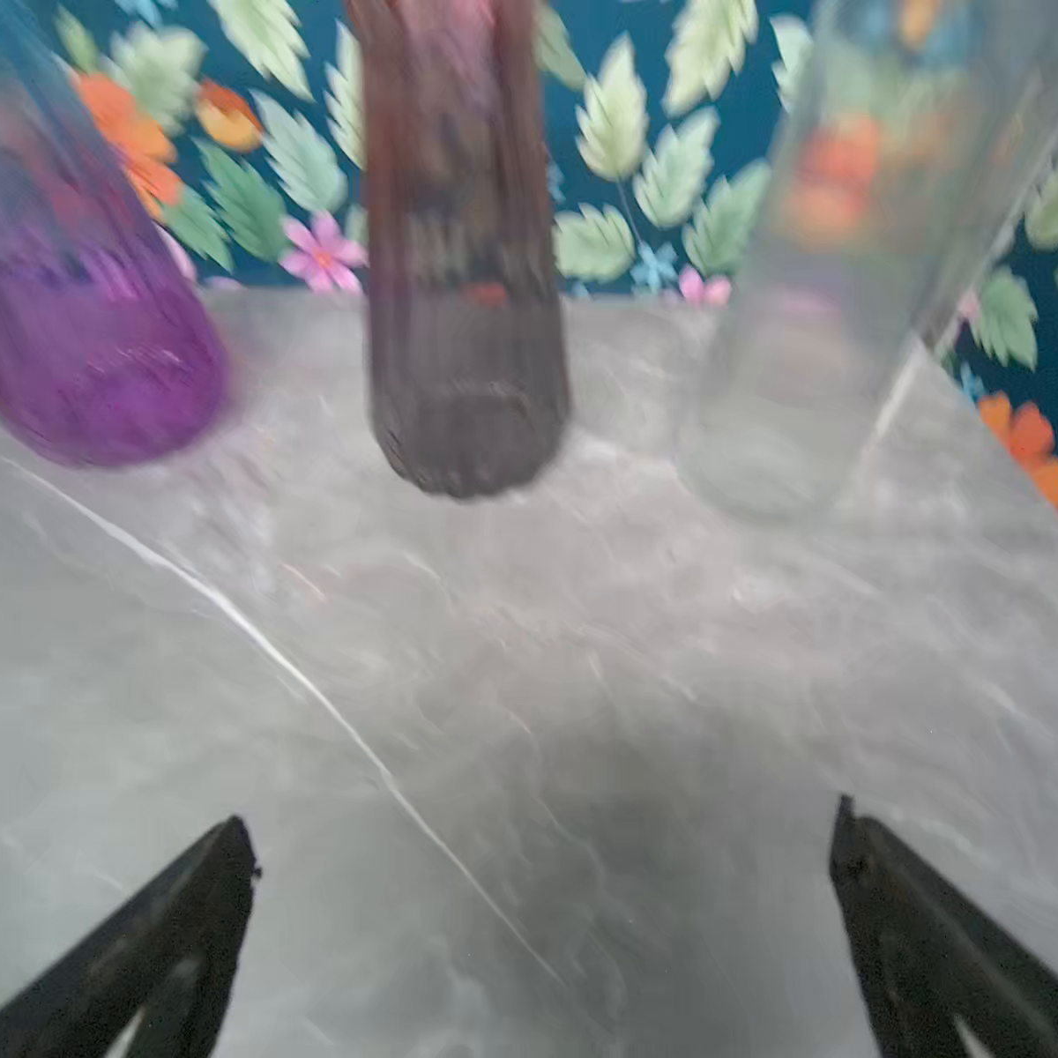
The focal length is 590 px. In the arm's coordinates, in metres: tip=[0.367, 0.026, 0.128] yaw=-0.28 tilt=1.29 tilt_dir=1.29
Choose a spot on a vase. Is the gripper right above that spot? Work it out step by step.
Vase: pixel (470, 402)
Where the gripper would land: (532, 999)
Gap right in the picture ≈ -0.027 m
Gap up in the picture ≈ 0.189 m
Picture right, in the arm's axes = (cos(yaw), sin(yaw)) = (cos(-0.28), sin(-0.28)) = (0.961, -0.276)
Picture up, in the arm's axes = (-sin(yaw), cos(yaw)) = (0.276, 0.961)
Move = gap right × picture right + gap up × picture up = -0.027 × (0.961, -0.276) + 0.189 × (0.276, 0.961) = (0.026, 0.189) m
Goal = tip + move = (0.367, 0.026) + (0.026, 0.189) = (0.393, 0.215) m
Length of the move = √(0.026² + 0.189²) = 0.191 m
Lined up (within 0.02 m)? 0.191 ≥ 0.02, so no
